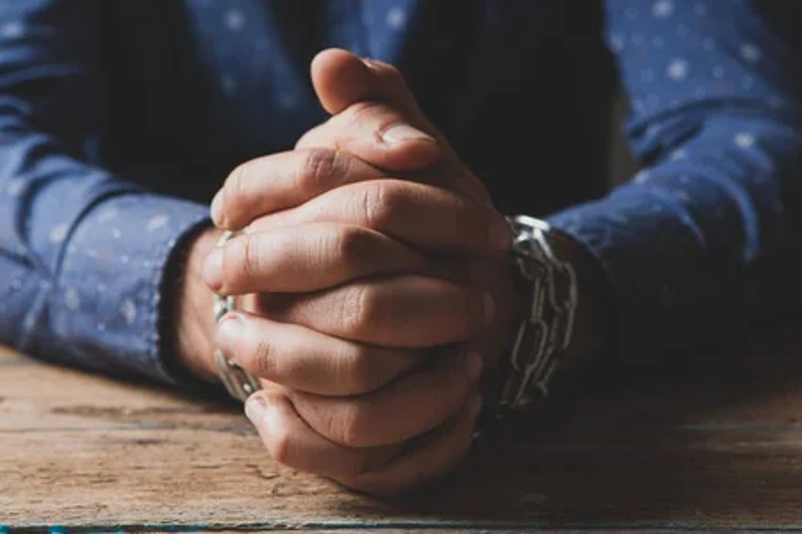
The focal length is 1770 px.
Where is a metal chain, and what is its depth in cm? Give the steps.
Pixel: (542, 314)
Opposite edges: (530, 404), (546, 223)
Size in pixels = √((546 − 530)² + (404 − 223)²) = 182 px
Physical size ≈ 6.3 cm
Distance from the camera = focal length × physical size ÷ size in pixels = 1770 × 6.3 ÷ 182 = 61.3 cm
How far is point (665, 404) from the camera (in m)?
0.63
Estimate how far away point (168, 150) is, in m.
0.85
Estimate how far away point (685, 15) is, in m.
0.79
